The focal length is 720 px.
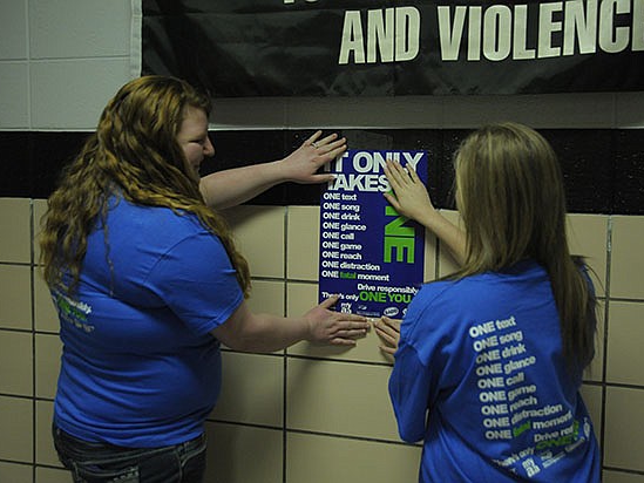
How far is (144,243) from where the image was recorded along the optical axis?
4.71 feet

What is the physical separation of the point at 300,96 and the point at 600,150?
762 millimetres

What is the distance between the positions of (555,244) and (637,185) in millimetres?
500

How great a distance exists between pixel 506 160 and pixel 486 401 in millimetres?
437

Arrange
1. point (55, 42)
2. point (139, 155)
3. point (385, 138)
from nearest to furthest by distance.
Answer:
point (139, 155)
point (385, 138)
point (55, 42)

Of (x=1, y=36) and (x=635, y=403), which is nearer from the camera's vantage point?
(x=635, y=403)

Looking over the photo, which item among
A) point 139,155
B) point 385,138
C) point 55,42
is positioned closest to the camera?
point 139,155

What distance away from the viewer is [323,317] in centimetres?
188

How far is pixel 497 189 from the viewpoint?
128 centimetres

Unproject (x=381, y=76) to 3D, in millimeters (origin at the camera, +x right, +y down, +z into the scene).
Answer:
(150, -413, 1808)

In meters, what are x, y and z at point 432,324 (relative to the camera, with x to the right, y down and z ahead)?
(0.20, 0.15, 1.29)

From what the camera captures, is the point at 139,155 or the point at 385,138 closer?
the point at 139,155

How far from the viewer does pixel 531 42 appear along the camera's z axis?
1668mm

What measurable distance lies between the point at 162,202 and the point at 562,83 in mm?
943

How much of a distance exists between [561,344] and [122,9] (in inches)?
60.8

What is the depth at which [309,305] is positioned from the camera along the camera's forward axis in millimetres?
1970

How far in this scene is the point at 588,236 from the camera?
1722 mm

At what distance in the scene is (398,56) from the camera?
1.79 m

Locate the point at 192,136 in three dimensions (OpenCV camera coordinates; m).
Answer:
(-0.29, -0.23, 1.62)

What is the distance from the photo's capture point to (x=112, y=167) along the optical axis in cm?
149

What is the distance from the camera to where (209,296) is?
147 centimetres

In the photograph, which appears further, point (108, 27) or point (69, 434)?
point (108, 27)

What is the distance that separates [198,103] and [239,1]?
0.44m
